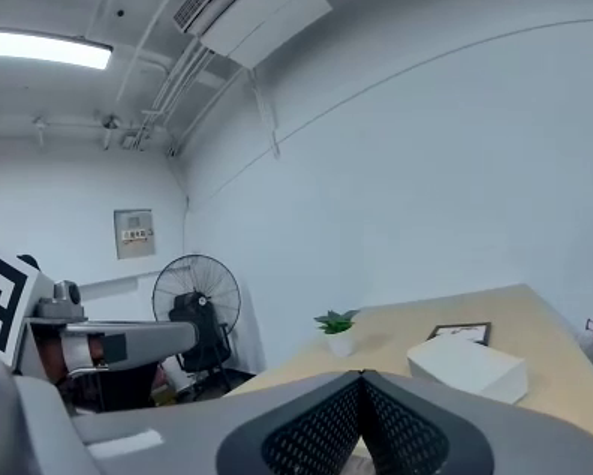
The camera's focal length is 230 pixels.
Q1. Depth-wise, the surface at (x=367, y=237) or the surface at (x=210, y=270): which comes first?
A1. The surface at (x=367, y=237), I think.

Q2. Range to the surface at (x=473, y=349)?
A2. I'd estimate 13.5 in.

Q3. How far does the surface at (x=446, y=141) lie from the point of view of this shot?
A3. I'd say 38.9 in.

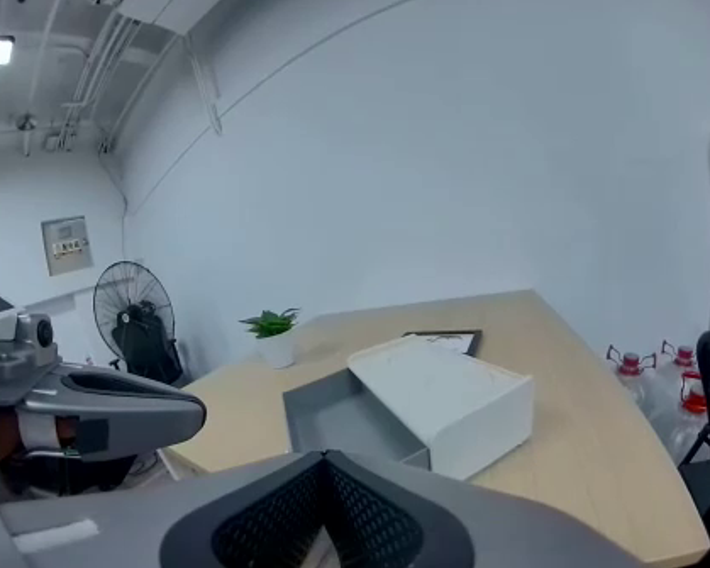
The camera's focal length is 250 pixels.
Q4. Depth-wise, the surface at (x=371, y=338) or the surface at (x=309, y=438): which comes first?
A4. The surface at (x=309, y=438), I think.

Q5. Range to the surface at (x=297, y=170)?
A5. I'd estimate 49.7 in.

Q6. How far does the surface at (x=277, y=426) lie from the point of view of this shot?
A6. I'd say 14.5 in.

